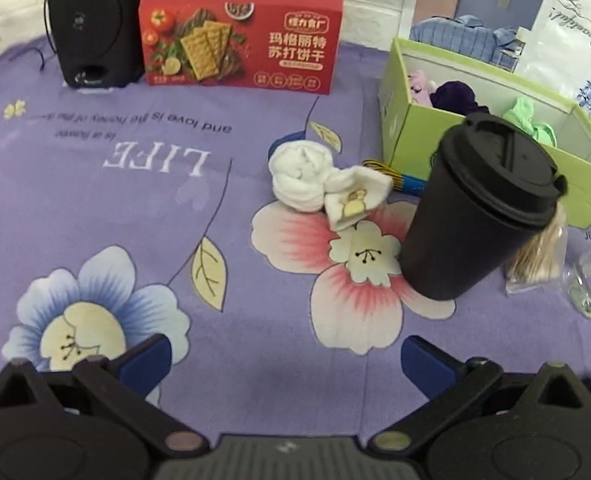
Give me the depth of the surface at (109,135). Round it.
32 cm, roughly.

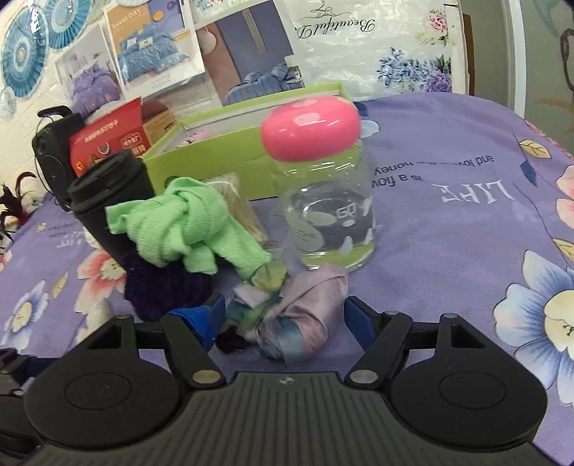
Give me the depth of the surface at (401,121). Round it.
39 cm, roughly.

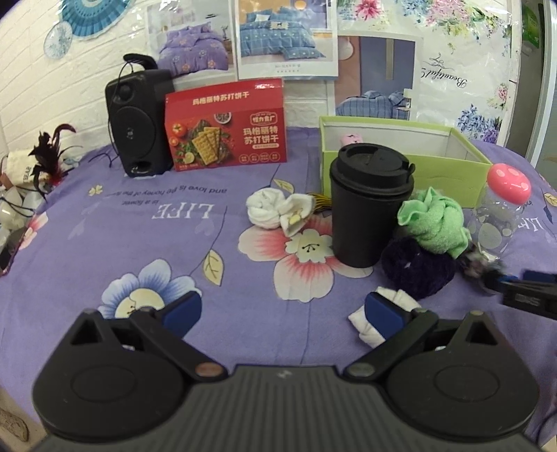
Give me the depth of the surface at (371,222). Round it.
24 cm, roughly.

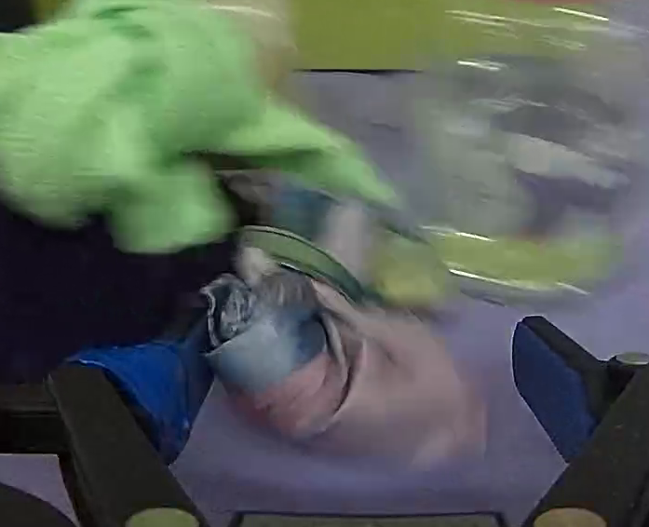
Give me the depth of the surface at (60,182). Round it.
15 cm, roughly.

